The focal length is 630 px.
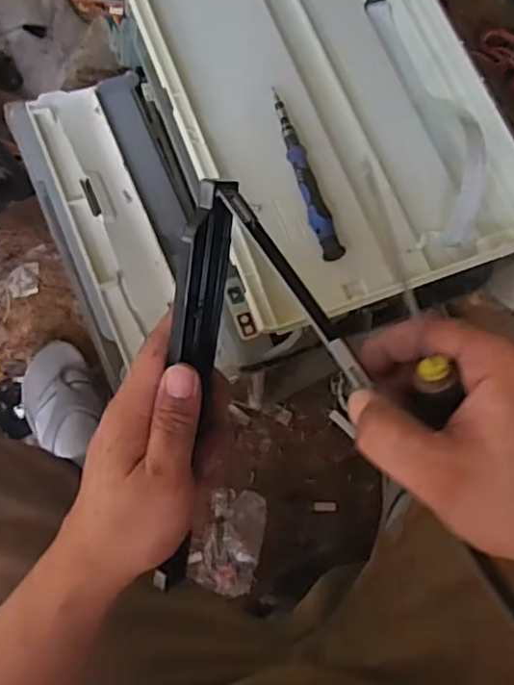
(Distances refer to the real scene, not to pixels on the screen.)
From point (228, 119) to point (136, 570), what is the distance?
0.35m

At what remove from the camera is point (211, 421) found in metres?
0.34

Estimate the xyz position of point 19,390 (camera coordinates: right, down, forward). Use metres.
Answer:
(-0.350, 0.069, 0.941)

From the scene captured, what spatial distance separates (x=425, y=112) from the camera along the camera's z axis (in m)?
0.56

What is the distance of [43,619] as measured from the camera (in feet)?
0.99

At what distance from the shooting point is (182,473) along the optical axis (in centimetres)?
30.8

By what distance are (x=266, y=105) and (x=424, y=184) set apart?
14.6 cm

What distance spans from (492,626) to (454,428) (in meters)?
0.26

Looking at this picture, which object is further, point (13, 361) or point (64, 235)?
point (13, 361)

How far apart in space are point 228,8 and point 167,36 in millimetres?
65

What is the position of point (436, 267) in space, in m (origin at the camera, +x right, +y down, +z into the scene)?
(0.142, -0.059, 0.494)

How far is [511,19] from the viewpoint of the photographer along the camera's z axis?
1173 mm

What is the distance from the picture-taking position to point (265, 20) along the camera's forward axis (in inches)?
21.34

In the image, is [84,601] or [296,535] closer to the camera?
[84,601]

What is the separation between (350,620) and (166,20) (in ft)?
1.68

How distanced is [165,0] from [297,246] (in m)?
0.25

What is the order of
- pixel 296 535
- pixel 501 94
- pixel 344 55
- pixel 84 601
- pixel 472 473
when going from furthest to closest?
pixel 501 94 → pixel 296 535 → pixel 344 55 → pixel 84 601 → pixel 472 473

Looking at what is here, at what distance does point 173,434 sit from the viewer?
30.3 centimetres

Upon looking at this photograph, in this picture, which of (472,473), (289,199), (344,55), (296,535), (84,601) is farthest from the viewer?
(296,535)

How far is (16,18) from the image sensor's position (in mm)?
1077

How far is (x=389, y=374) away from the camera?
289 millimetres

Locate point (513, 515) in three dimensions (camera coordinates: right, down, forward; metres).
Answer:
(0.100, 0.067, 0.247)

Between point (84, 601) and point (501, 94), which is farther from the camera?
point (501, 94)
